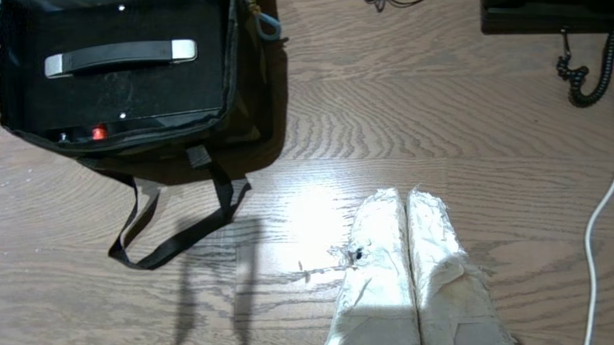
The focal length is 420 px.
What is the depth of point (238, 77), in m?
0.524
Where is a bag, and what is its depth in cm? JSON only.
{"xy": [133, 89], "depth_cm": 53.0}
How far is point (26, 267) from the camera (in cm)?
66.1
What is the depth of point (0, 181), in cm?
68.1
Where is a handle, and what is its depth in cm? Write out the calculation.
Position in the image: (176, 50)
Edges: (44, 65), (195, 46)
Span in pixels = √((195 - 44)² + (65 - 46)²) = 152 px
Physical span ≈ 20.0 cm
Depth = focal length × physical span / span in pixels = 420 × 20.0 / 152 = 55.3 cm
